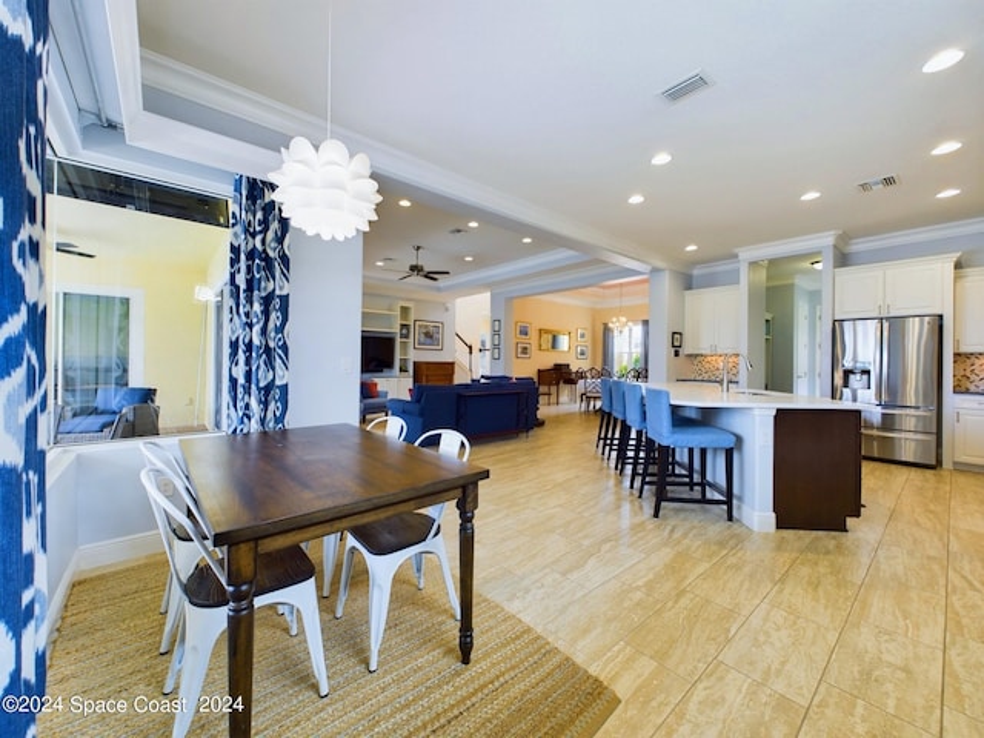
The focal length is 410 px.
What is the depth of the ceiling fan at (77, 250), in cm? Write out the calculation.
Edges: (54, 246), (95, 254)
Actual size ≈ 25.5 cm
Apparent size = √((95 - 54)² + (254 - 246)²) = 42 px
Distance = focal length × actual size / apparent size = 410 × 25.5 / 42 = 248.9 cm
